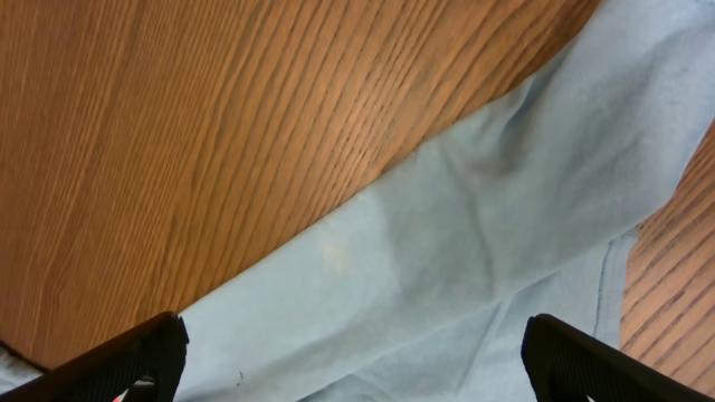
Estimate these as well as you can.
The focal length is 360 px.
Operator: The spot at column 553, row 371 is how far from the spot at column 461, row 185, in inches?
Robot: 6 in
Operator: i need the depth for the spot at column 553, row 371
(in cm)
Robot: 8 cm
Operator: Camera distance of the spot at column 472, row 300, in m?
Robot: 0.24 m
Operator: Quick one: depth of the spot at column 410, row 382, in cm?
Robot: 26 cm
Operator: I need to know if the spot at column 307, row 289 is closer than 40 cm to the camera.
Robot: yes
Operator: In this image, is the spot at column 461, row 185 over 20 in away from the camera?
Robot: no
